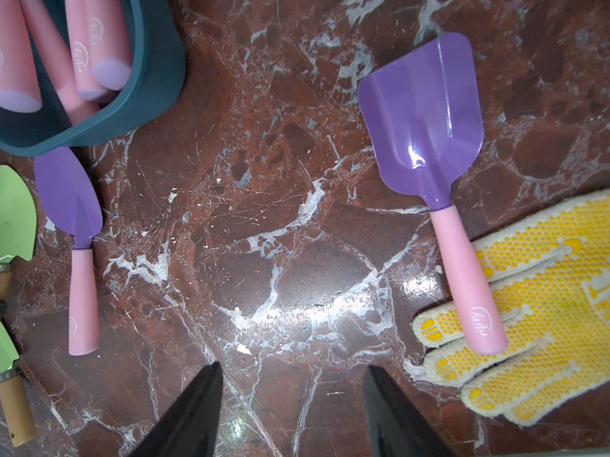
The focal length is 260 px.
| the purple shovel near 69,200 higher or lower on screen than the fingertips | higher |
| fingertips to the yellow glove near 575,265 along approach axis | 9.0 centimeters |
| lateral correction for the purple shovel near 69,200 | 23.3 centimeters to the left |
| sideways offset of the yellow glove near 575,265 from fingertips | 19.8 centimeters to the right |
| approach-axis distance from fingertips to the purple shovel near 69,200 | 18.6 centimeters |
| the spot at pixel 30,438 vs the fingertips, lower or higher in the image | lower |
